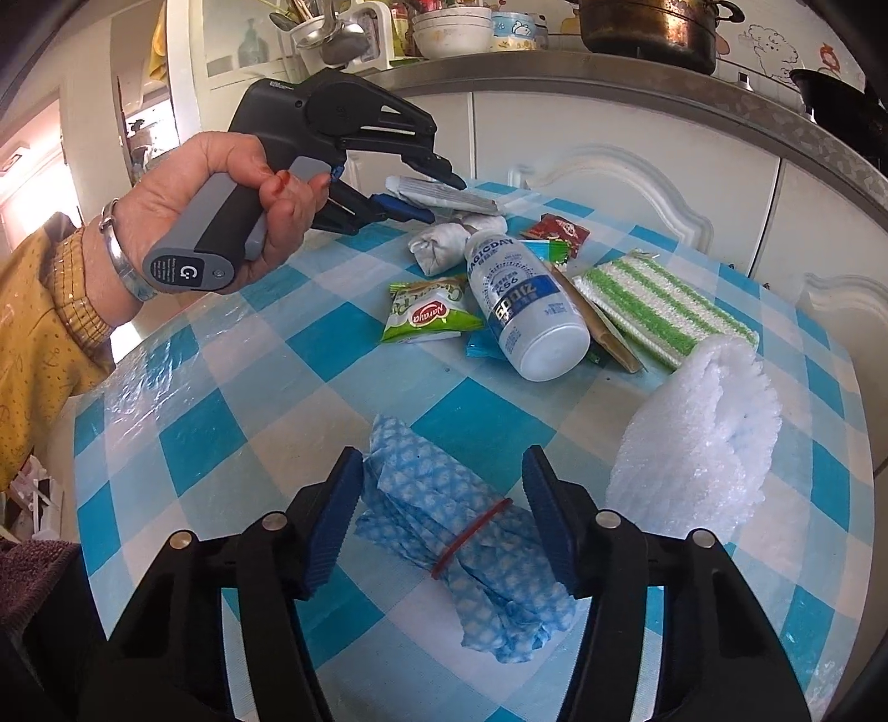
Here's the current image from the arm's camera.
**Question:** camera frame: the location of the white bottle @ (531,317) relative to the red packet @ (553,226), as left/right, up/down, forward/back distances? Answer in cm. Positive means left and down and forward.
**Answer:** 6.2, 10.8, -14.4

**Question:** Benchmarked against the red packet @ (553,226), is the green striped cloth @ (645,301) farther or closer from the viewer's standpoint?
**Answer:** closer

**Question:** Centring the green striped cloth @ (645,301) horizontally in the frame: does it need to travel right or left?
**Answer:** left

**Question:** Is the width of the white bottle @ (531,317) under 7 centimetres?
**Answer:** yes

